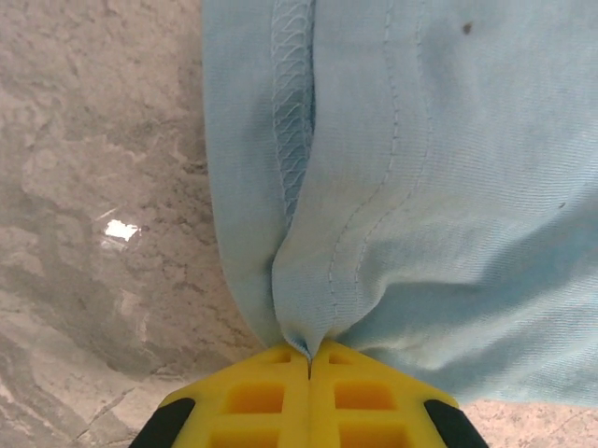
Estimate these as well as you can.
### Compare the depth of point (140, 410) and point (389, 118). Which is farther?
point (140, 410)

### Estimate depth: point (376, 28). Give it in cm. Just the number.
7.0

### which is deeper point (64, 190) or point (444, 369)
point (444, 369)

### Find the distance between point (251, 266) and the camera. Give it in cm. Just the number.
8.2

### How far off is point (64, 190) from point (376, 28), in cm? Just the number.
7.0

